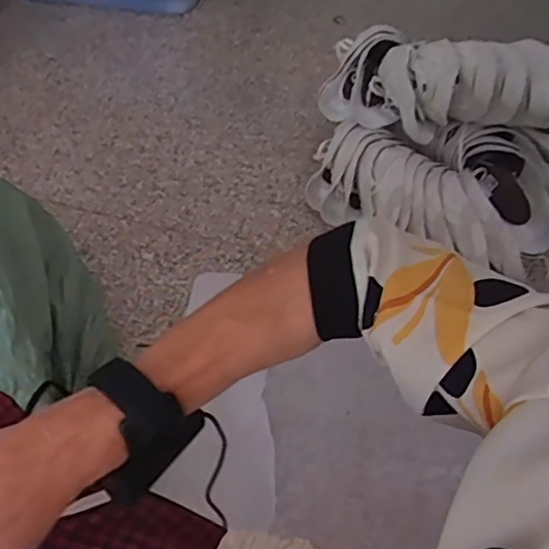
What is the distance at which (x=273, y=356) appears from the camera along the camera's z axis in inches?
14.95

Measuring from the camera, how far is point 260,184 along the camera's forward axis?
126.4 centimetres

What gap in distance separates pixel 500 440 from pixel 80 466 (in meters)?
0.207

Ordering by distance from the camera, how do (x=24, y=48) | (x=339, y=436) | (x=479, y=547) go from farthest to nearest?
1. (x=24, y=48)
2. (x=339, y=436)
3. (x=479, y=547)

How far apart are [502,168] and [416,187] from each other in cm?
18.0

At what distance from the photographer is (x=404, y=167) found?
43.98 inches

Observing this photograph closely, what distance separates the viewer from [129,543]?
397 mm

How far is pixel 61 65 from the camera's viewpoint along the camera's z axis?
59.61 inches

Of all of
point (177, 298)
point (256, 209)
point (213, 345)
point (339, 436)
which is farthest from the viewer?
point (256, 209)

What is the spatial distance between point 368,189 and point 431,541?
0.595 m

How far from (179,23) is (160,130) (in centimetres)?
44.8

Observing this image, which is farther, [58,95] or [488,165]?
[58,95]

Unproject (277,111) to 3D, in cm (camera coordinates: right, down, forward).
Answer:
(0.7, -37.4, 144.1)

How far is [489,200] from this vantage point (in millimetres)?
1081

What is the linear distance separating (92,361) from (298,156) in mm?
642

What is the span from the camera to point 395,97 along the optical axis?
1.183 meters

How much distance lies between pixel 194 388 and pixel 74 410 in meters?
0.065

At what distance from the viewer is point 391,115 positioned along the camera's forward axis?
3.943 feet

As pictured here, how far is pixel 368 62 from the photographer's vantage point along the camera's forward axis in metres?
1.258

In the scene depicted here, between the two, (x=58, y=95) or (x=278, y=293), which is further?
(x=58, y=95)

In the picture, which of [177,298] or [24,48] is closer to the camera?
[177,298]

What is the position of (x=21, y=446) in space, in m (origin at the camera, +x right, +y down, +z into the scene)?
(-0.127, 0.087, 0.320)

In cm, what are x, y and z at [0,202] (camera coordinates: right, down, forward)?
(-37.7, -9.9, 87.9)
